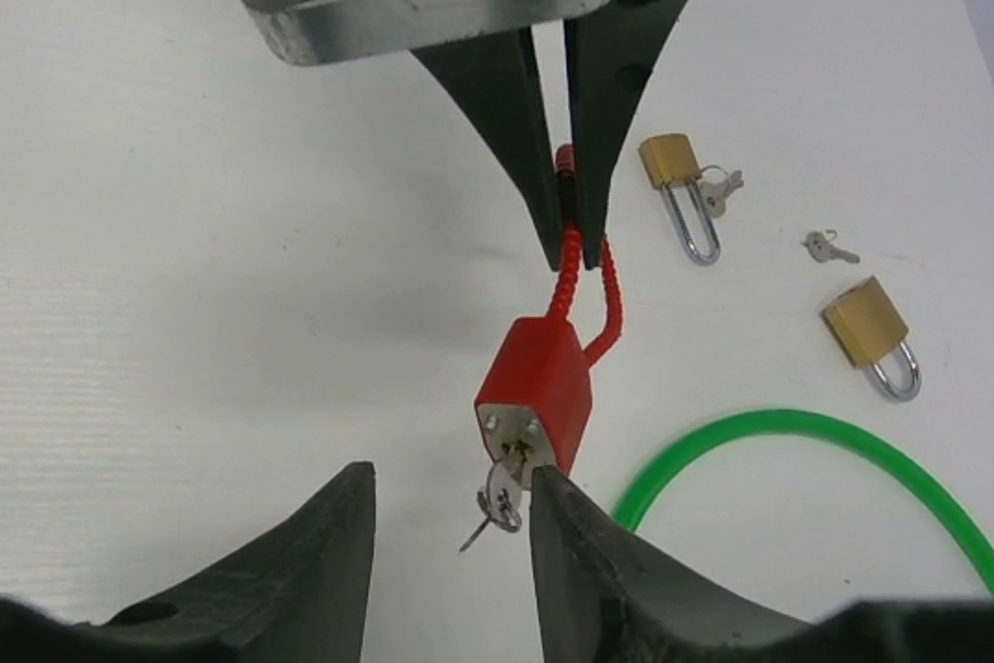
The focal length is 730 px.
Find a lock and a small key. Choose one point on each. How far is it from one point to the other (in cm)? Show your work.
Lock: at (865, 321), depth ≈ 40.7 cm
Small key: at (820, 245), depth ≈ 43.1 cm
Offset in the image plane ≈ 5.0 cm
Depth offset = 43.1 - 40.7 = 2.4 cm
Distance = sqrt(offset in the image plane^2 + depth offset^2) = sqrt(5.0^2 + 2.4^2) = 5.5 cm
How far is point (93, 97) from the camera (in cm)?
28.1
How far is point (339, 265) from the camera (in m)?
0.30
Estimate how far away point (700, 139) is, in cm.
41.8
